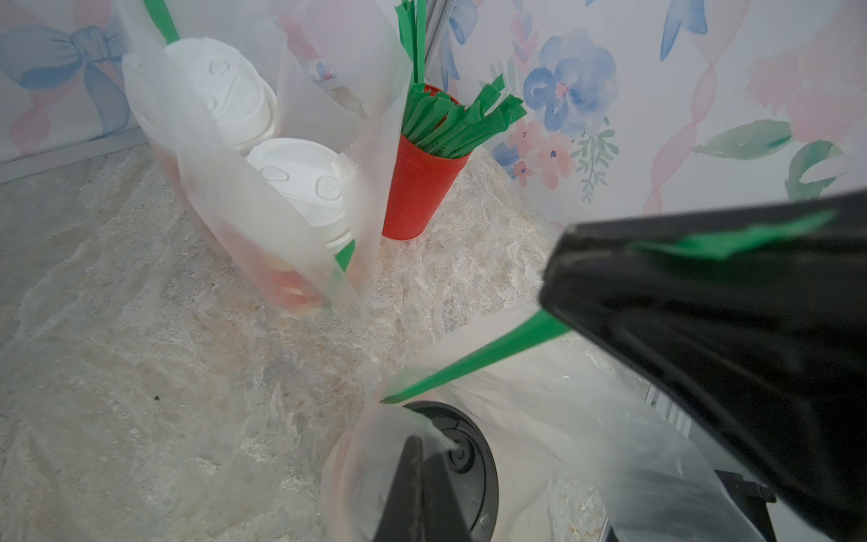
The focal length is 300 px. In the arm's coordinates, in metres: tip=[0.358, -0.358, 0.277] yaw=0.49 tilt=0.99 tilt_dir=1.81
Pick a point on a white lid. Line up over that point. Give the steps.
White lid: at (293, 162)
Going straight down, the gripper lands at: (336, 445)
Error right in the image ~ -0.070 m
Error up in the image ~ 0.156 m
Image right, in the arm's axes = (cos(yaw), sin(yaw)) = (cos(0.49), sin(0.49)) = (0.882, 0.471)
Image up, in the arm's axes = (-sin(yaw), cos(yaw)) = (-0.471, 0.882)
Move = error right * image right + error up * image up = -0.070 * (0.882, 0.471) + 0.156 * (-0.471, 0.882) = (-0.135, 0.105) m
Target = tip + move = (0.358, -0.358) + (-0.135, 0.105) = (0.223, -0.253) m
Distance to move = sqrt((-0.135)**2 + 0.105**2) = 0.171 m
Lined up already (within 0.02 m)? 0.171 >= 0.02, so no
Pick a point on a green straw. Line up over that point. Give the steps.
Green straw: at (170, 36)
Going straight down, the gripper lands at: (336, 445)
Error right in the image ~ -0.166 m
Error up in the image ~ 0.239 m
Image right, in the arm's axes = (cos(yaw), sin(yaw)) = (cos(0.49), sin(0.49)) = (0.882, 0.471)
Image up, in the arm's axes = (-sin(yaw), cos(yaw)) = (-0.471, 0.882)
Move = error right * image right + error up * image up = -0.166 * (0.882, 0.471) + 0.239 * (-0.471, 0.882) = (-0.259, 0.133) m
Target = tip + move = (0.358, -0.358) + (-0.259, 0.133) = (0.099, -0.225) m
Distance to move = sqrt((-0.259)**2 + 0.133**2) = 0.291 m
Lined up already (within 0.02 m)? 0.291 >= 0.02, so no
